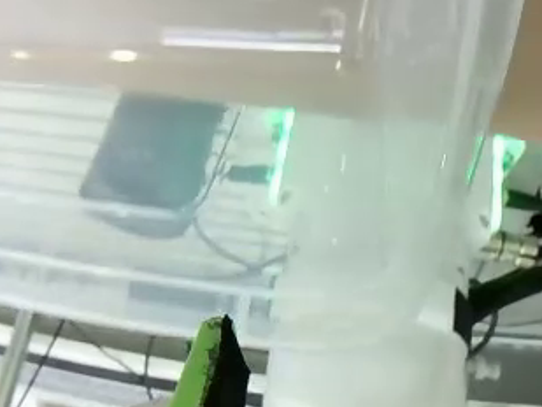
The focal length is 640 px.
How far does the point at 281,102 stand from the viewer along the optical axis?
0.795 feet

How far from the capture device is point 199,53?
0.228 metres

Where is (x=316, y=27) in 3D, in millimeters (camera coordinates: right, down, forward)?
(14, -59, 207)

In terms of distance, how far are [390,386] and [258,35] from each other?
17.7cm

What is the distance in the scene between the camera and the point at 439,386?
0.296 meters

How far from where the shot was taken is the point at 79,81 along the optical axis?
255 mm

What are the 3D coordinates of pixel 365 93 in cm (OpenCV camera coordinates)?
(3.4, -4.0, 22.8)

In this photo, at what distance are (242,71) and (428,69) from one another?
68 mm

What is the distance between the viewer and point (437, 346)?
306 mm

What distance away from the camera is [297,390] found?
0.307 metres

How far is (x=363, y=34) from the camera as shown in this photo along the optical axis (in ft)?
0.672

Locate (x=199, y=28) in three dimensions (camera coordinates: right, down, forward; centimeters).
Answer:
(-2.6, -6.1, 21.8)

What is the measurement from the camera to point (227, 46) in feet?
0.731

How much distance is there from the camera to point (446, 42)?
0.199 metres
